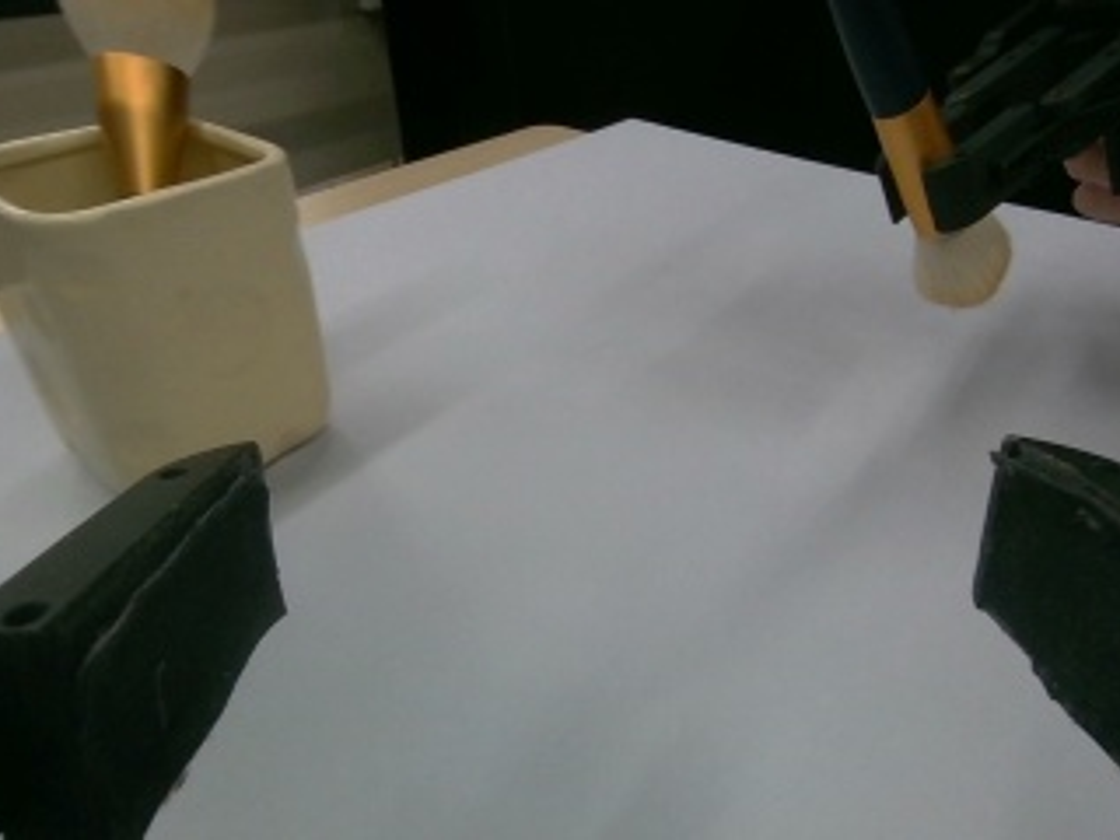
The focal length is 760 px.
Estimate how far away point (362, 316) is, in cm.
37.7
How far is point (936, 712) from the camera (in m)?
0.205
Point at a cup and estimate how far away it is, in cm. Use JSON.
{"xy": [148, 285], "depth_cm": 21.4}
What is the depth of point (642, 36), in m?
1.169
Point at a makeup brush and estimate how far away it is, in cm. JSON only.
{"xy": [964, 257], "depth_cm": 24.6}
